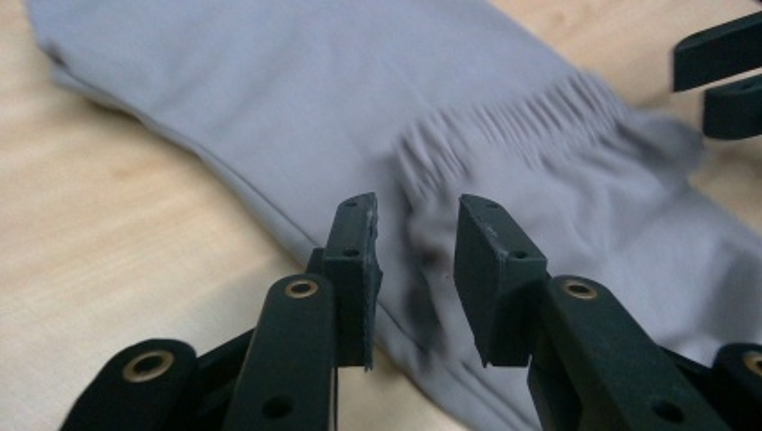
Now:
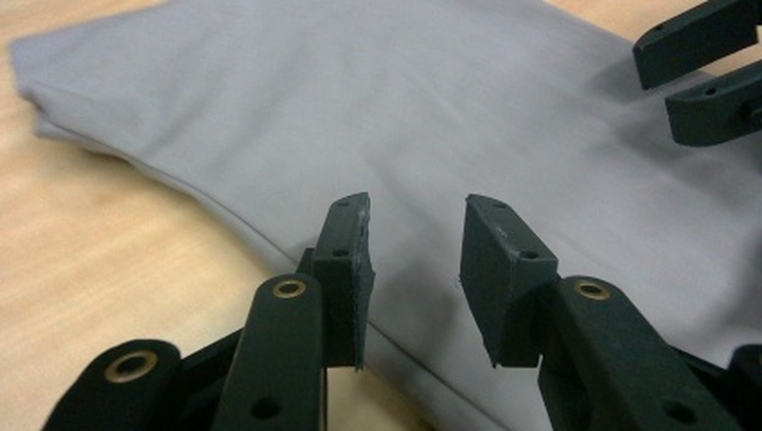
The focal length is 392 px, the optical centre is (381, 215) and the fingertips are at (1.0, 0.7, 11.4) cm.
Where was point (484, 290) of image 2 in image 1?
[475, 288]
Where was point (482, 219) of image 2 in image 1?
[474, 219]
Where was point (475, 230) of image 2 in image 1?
[467, 230]
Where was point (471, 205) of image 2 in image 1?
[464, 205]
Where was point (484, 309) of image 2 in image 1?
[475, 308]
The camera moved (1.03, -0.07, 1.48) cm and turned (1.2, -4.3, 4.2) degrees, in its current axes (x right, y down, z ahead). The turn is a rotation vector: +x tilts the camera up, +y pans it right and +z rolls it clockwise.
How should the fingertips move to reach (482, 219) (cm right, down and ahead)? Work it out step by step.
In image 1: (474, 219)
Lens distortion: small
Without the rotation = (474, 219) rotated by (-1.2, 4.3, -4.2) degrees = (506, 219)
Parallax in x = 506 - 482 = 24 px
Pixels from centre = 506 - 381 = 125 px
Depth = (focal length * move right - pixels from centre * move ahead) / parallax = (392 * 1.03 - 125 * 1.48) / 24 = (403.76 - 185) / 24 = 218.76 / 24 = 9.1 cm
Right of the camera = (x - centre x) * depth / focal length = (482 - 381) * 9.1 / 392 = 2.3 cm
Down from the camera = (y - centre y) * depth / focal length = (219 - 215) * 9.1 / 392 = 0.1 cm
From the fingertips = (right, down, depth) - fingertips = (2.3, 0.1, 9.1) - (1.0, 0.7, 11.4) = (1.3, -0.6, -2.3) cm
Is that point where the fingertips would close? maybe
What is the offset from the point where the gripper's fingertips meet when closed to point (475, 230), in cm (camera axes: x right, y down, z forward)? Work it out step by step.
In image 1: (467, 230)
Lens distortion: small
Without the rotation = (467, 230) rotated by (-1.2, 4.3, -4.2) degrees = (500, 231)
Parallax in x = 500 - 475 = 25 px
Pixels from centre = 500 - 381 = 119 px
Depth = (focal length * move right - pixels from centre * move ahead) / parallax = (392 * 1.03 - 119 * 1.48) / 25 = (403.76 - 176.12) / 25 = 227.64 / 25 = 9.1 cm
Right of the camera = (x - centre x) * depth / focal length = (475 - 381) * 9.1 / 392 = 2.2 cm
Down from the camera = (y - centre y) * depth / focal length = (230 - 215) * 9.1 / 392 = 0.3 cm
From the fingertips = (right, down, depth) - fingertips = (2.2, 0.3, 9.1) - (1.0, 0.7, 11.4) = (1.2, -0.4, -2.3) cm
Is that point where the fingertips would close? maybe
